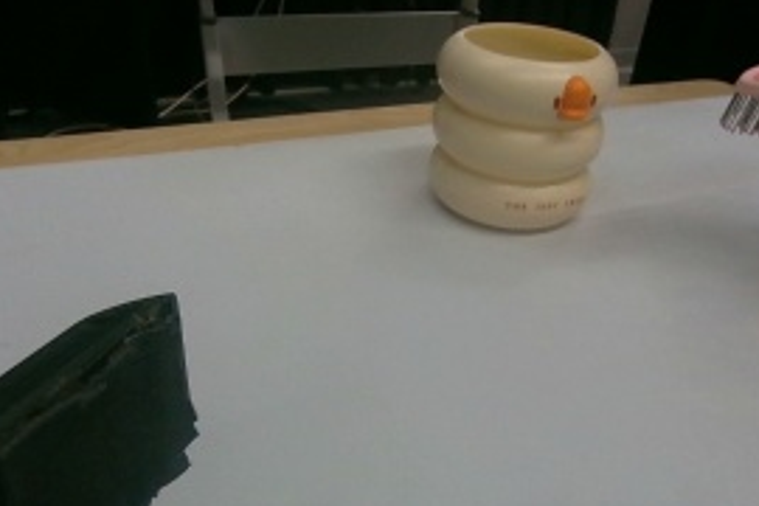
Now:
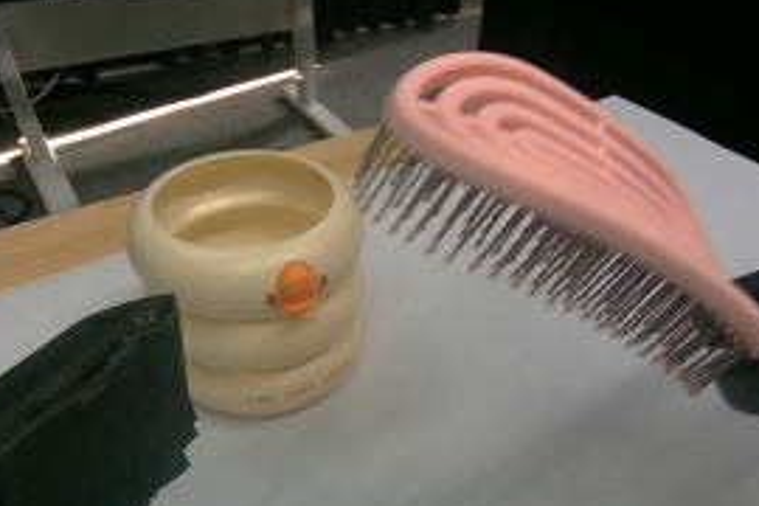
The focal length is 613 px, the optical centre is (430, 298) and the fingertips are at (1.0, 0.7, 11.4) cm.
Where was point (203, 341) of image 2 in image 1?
[485, 142]
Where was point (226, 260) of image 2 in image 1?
[525, 66]
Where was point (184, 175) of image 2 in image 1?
[477, 30]
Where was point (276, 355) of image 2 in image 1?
[540, 164]
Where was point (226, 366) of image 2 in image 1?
[496, 169]
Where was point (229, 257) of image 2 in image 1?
[528, 64]
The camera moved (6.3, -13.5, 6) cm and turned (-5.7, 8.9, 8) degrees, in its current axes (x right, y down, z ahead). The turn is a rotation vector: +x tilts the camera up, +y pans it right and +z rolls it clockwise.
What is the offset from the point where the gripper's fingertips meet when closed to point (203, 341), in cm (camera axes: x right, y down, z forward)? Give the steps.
Match in image 1: (485, 142)
Lens distortion: small
Without the rotation = (485, 142) rotated by (5.7, -8.9, -8) degrees = (363, 75)
Disparity in y = 75 - 341 = -266 px
Pixels from centre = 75 - 298 = -223 px
Depth = (focal length * move down - pixels from centre * move ahead) / disparity = (613 * (-13.5) - (-223) * 6) / (-266) = (-8275.5 - (-1338)) / (-266) = -6937.5 / (-266) = 26.1 cm
Right of the camera = (x - centre x) * depth / focal length = (203 - 430) * 26.1 / 613 = -9.7 cm
Down from the camera = (y - centre y) * depth / focal length = (341 - 298) * 26.1 / 613 = 1.8 cm
From the fingertips = (right, down, depth) - fingertips = (-9.7, 1.8, 26.1) - (1.0, 0.7, 11.4) = (-10.7, 1.1, 14.7) cm
Between the fingers? no
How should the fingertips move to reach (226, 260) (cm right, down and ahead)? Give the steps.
Match in image 1: (525, 66)
Lens distortion: small
Without the rotation = (525, 66) rotated by (5.7, -8.9, -8) degrees = (393, -9)
Disparity in y = -9 - 260 = -269 px
Pixels from centre = -9 - 298 = -307 px
Depth = (focal length * move down - pixels from centre * move ahead) / disparity = (613 * (-13.5) - (-307) * 6) / (-269) = (-8275.5 - (-1842)) / (-269) = -6433.5 / (-269) = 23.9 cm
Right of the camera = (x - centre x) * depth / focal length = (226 - 430) * 23.9 / 613 = -8.0 cm
Down from the camera = (y - centre y) * depth / focal length = (260 - 298) * 23.9 / 613 = -1.5 cm
From the fingertips = (right, down, depth) - fingertips = (-8.0, -1.5, 23.9) - (1.0, 0.7, 11.4) = (-9.0, -2.2, 12.5) cm
Between the fingers? no
